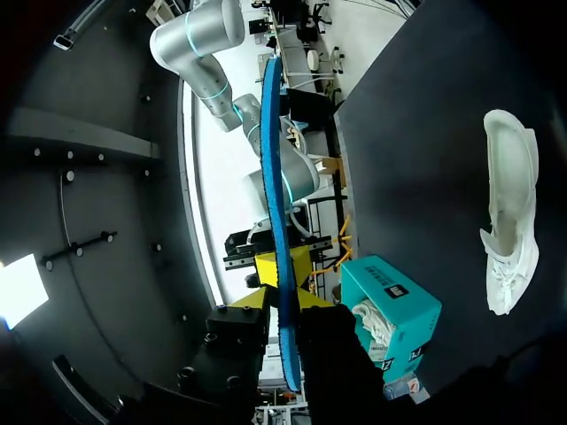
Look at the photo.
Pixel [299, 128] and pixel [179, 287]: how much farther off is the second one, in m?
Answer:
0.77
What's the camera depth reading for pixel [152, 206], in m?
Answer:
2.73
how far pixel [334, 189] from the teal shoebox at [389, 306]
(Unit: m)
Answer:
2.93
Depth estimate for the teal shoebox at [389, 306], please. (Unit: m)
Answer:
0.36
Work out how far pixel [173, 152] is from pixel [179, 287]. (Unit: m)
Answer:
2.46
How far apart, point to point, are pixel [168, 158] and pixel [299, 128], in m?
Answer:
2.22
